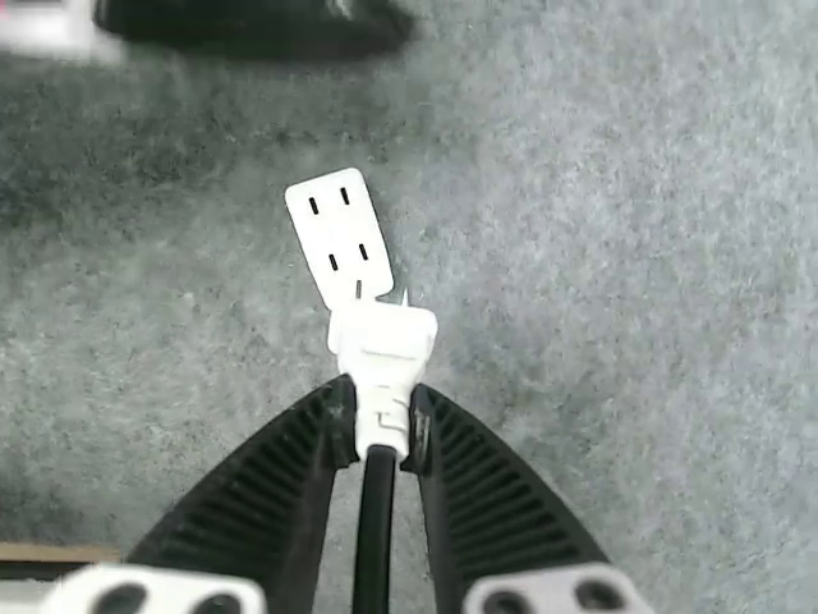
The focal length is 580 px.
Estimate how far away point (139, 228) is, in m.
0.22
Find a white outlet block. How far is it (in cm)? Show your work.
Location: (330, 207)
Edge pixels: (303, 251), (378, 226)
Span in the image = √((378 - 303)² + (251 - 226)²) = 79 px
True span ≈ 3.2 cm
Distance = focal length · true span / span in the image = 580 · 3.2 / 79 = 23.5 cm
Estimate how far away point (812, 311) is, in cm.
29.5
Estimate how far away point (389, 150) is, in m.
0.24
